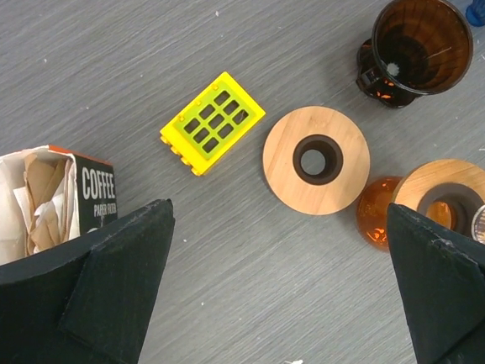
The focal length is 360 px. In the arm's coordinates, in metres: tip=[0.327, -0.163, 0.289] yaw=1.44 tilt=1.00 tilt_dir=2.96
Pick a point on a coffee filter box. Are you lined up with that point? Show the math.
Coffee filter box: pixel (53, 192)
Where the gripper would land if it went straight down: (263, 209)
Offset right in the picture ≈ -0.167 m
Offset up in the picture ≈ 0.012 m
Picture right, in the arm's axes = (cos(yaw), sin(yaw)) = (cos(1.44), sin(1.44)) = (0.130, 0.991)
Picture up, in the arm's axes = (-sin(yaw), cos(yaw)) = (-0.991, 0.130)
Move = offset right × picture right + offset up × picture up = -0.167 × (0.130, 0.991) + 0.012 × (-0.991, 0.130) = (-0.034, -0.164) m
New position = tip + move = (0.327, -0.163) + (-0.034, -0.164) = (0.293, -0.327) m
Length of the move = √((-0.034)² + (-0.164)²) = 0.167 m
Lined up (within 0.02 m)? 0.167 ≥ 0.02, so no
